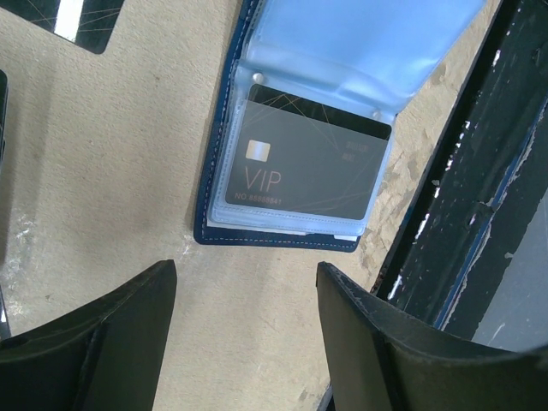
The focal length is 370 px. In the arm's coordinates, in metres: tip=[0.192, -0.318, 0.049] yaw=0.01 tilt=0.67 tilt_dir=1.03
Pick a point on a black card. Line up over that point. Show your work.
Black card: pixel (310, 145)
Going straight down, the gripper lands at: (221, 241)
Offset right in the picture ≈ 0.043 m
Offset up in the picture ≈ 0.045 m
Picture right, in the arm's axes = (cos(yaw), sin(yaw)) = (cos(0.01), sin(0.01)) = (1.000, 0.010)
Picture up, in the arm's axes = (-sin(yaw), cos(yaw)) = (-0.010, 1.000)
Move = offset right × picture right + offset up × picture up = 0.043 × (1.000, 0.010) + 0.045 × (-0.010, 1.000) = (0.043, 0.045) m
Goal = tip + move = (0.192, -0.318) + (0.043, 0.045) = (0.235, -0.273) m
Length of the move = √(0.043² + 0.045²) = 0.062 m
Lined up to begin with (within 0.02 m)? 0.062 ≥ 0.02, so no
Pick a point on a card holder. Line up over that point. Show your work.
Card holder: pixel (330, 64)
Going straight down, the gripper lands at: (221, 241)
Offset right in the picture ≈ 0.051 m
Offset up in the picture ≈ 0.081 m
Picture right, in the arm's axes = (cos(yaw), sin(yaw)) = (cos(0.01), sin(0.01)) = (1.000, 0.010)
Picture up, in the arm's axes = (-sin(yaw), cos(yaw)) = (-0.010, 1.000)
Move = offset right × picture right + offset up × picture up = 0.051 × (1.000, 0.010) + 0.081 × (-0.010, 1.000) = (0.050, 0.082) m
Goal = tip + move = (0.192, -0.318) + (0.050, 0.082) = (0.242, -0.236) m
Length of the move = √(0.050² + 0.082²) = 0.096 m
Lined up to begin with (within 0.02 m)? 0.096 ≥ 0.02, so no
